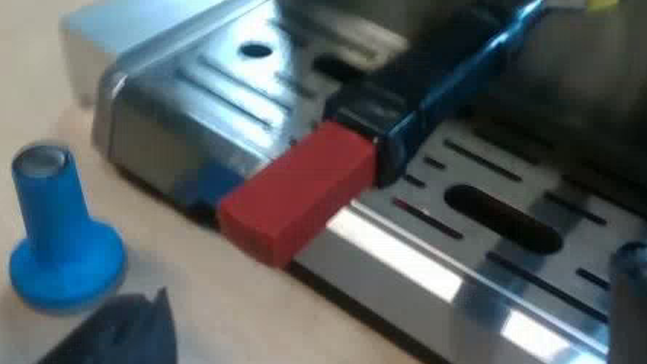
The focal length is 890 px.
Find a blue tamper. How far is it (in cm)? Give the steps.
Pixel: (67, 261)
Edge pixels: (66, 149), (66, 309)
Apparent size = 309 − 149 = 160 px
Real size ≈ 7.3 cm
Distance = focal length × real size / apparent size = 890 × 7.3 / 160 = 40.6 cm
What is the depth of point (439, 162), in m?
0.398
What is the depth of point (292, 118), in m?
0.418
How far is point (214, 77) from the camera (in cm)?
44.1
